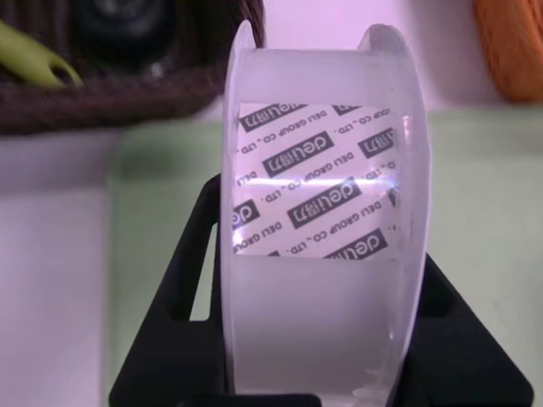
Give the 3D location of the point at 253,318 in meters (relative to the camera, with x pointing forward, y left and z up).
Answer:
(0.080, 0.003, -0.022)

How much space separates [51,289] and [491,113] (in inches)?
14.33

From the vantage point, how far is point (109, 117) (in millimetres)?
297

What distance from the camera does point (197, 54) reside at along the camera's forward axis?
0.341 m

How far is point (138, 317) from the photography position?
0.285 metres

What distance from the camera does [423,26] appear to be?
39.2 cm

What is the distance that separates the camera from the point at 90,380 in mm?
270

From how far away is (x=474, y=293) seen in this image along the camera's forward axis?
12.36 inches

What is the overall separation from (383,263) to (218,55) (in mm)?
275

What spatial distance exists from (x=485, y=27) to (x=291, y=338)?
1.272 feet

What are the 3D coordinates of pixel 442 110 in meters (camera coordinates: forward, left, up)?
(0.363, -0.143, 0.078)

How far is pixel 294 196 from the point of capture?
7.9 centimetres

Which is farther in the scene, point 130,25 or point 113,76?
point 113,76

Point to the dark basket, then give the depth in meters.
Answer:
[32, 103], 0.222 meters

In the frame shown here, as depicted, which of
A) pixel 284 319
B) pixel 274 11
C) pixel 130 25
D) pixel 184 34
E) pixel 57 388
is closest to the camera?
pixel 284 319

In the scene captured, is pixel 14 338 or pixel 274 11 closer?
pixel 14 338

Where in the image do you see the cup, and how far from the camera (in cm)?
[120, 11], 28.8 cm

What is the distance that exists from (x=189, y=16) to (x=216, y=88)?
149 mm

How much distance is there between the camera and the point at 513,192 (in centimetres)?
34.3

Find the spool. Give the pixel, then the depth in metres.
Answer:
(317, 326), 0.080 metres
